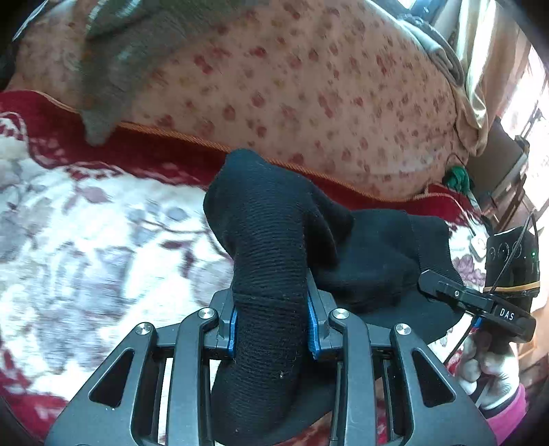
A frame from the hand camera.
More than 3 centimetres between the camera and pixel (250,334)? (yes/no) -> yes
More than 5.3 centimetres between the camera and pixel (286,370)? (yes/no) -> yes
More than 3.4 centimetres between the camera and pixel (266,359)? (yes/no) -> yes
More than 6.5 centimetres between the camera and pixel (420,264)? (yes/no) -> yes
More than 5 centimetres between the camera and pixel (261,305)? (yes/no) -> yes
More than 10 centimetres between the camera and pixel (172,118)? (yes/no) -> yes
